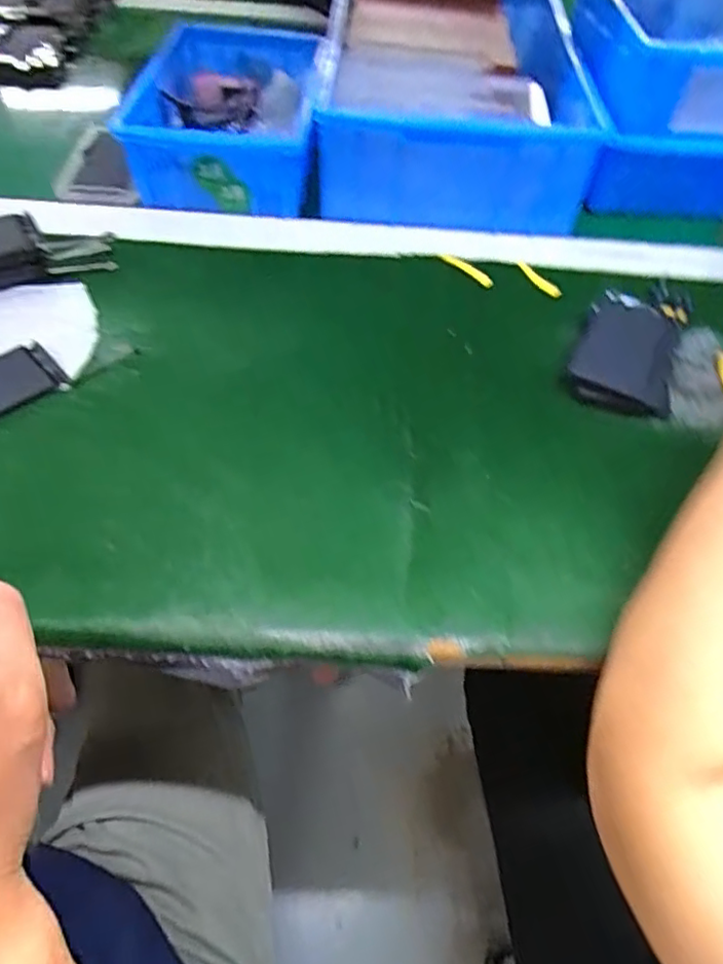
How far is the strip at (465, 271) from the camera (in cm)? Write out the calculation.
Edge pixels: (441, 255), (492, 287)
True span ≈ 4.4 cm
Apparent span = √((492 - 441)² + (287 - 255)²) = 60 px
Focal length ≈ 620 px
Distance = focal length × true span / apparent span = 620 × 4.4 / 60 = 45.5 cm
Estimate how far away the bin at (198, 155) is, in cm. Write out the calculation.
Edge pixels: (109, 125), (313, 125)
True span ≈ 17.2 cm
Apparent span = 313 - 109 = 204 px
Distance = focal length × true span / apparent span = 620 × 17.2 / 204 = 52.3 cm
